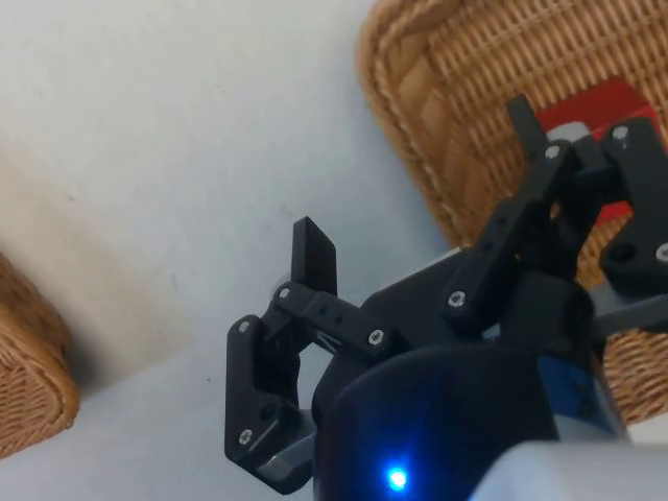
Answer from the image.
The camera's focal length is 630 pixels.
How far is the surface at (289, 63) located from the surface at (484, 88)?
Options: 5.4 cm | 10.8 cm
10.8 cm
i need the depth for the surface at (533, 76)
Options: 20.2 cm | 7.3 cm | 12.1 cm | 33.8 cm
33.8 cm
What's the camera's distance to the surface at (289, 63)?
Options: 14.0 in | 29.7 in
14.0 in
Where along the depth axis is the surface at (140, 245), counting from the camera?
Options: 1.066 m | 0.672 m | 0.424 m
0.424 m
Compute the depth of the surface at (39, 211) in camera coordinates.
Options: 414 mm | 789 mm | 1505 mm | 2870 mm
414 mm
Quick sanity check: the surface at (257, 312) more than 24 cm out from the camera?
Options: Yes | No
Yes
